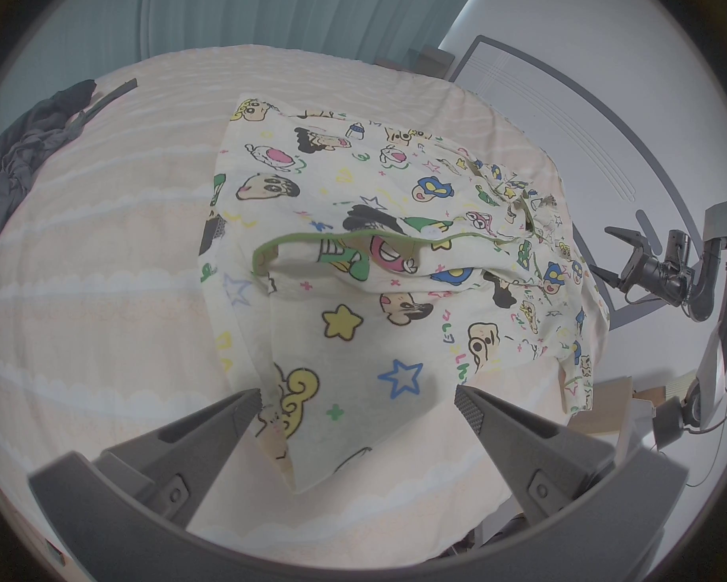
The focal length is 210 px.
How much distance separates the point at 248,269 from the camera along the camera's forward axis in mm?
115

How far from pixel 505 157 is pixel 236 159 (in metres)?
0.565

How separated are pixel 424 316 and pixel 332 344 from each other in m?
0.069

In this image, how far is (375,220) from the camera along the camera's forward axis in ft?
0.423

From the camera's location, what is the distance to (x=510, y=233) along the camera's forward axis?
0.824 feet

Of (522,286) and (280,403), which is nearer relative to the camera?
(280,403)

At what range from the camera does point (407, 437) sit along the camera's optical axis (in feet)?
0.352

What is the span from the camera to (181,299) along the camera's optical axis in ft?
0.320

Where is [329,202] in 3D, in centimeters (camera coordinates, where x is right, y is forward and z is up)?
(-2.8, 16.3, 7.4)

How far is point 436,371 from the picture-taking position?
0.414ft

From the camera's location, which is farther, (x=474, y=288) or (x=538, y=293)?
(x=538, y=293)

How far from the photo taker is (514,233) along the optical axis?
0.846ft

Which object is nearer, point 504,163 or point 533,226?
point 533,226

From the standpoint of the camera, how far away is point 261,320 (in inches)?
4.19

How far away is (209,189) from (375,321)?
16.7 centimetres

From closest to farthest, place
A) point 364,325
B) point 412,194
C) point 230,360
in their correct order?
point 230,360, point 364,325, point 412,194

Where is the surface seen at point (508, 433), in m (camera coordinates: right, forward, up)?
(0.048, 0.051, -0.047)

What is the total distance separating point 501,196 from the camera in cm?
29.6

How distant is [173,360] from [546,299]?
396 millimetres

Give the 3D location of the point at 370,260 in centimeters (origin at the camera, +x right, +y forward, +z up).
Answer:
(0.5, 13.7, 2.0)

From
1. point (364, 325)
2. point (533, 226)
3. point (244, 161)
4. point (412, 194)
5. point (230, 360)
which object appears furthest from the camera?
point (533, 226)

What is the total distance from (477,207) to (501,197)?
116 millimetres

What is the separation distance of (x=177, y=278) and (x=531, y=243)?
424 mm
